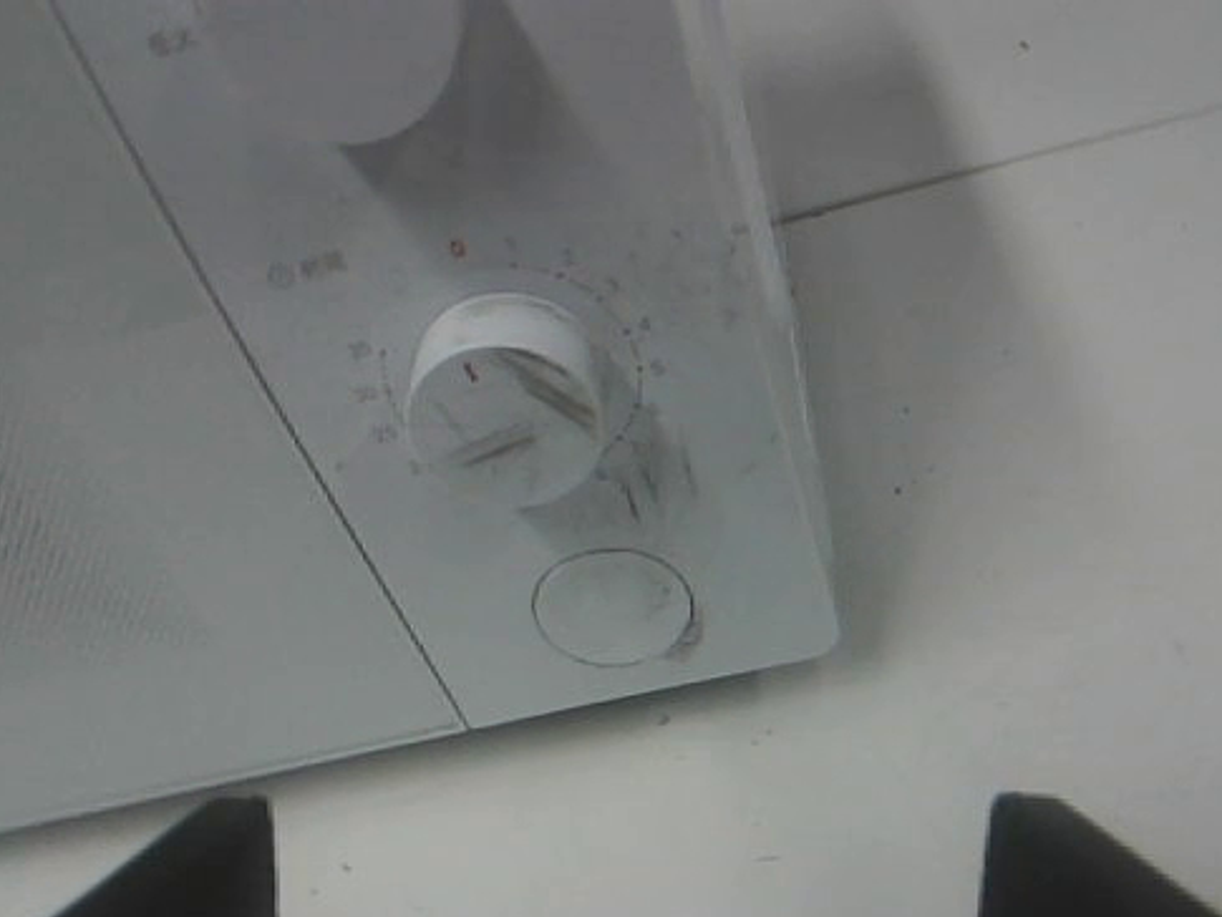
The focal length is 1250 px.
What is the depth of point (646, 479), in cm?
25.5
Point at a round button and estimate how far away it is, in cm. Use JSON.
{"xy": [613, 605], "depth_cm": 27.8}
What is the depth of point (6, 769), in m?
0.318
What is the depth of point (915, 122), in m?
0.518
